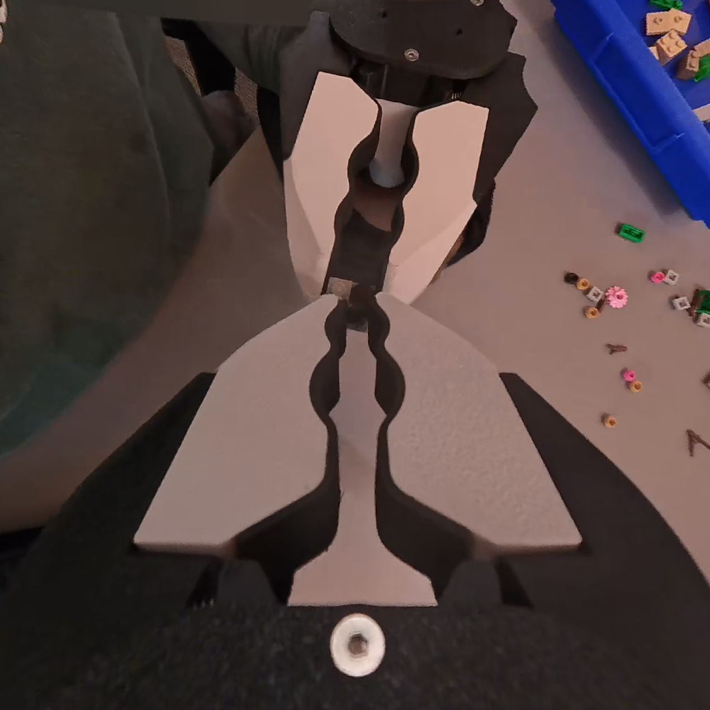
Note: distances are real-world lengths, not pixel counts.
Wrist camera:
Query: Length of the straight line joining the spot at pixel (483,507) and the spot at pixel (80,57)?
Result: Approx. 26.2 centimetres.
Query: How far from the camera would you say the spot at pixel (86,453) is?
Result: Approx. 29.4 centimetres.
Query: ok so the spot at pixel (483,507) and the spot at pixel (152,201), which one is further away from the camera in this shot
Result: The spot at pixel (152,201).
Query: What depth does the camera see the spot at pixel (146,488) at?
Result: Approx. 7.3 centimetres.
Query: Depth-wise, which is further back, the spot at pixel (482,118) or the spot at pixel (80,57)?
Result: The spot at pixel (80,57).
Query: Could you tell me how far apart the spot at pixel (482,118) and the spot at pixel (86,453) really are?
Result: Approx. 29.6 centimetres.
Query: Looking at this photo, what's the depth of the spot at pixel (542,97)?
Result: Approx. 31.8 centimetres.
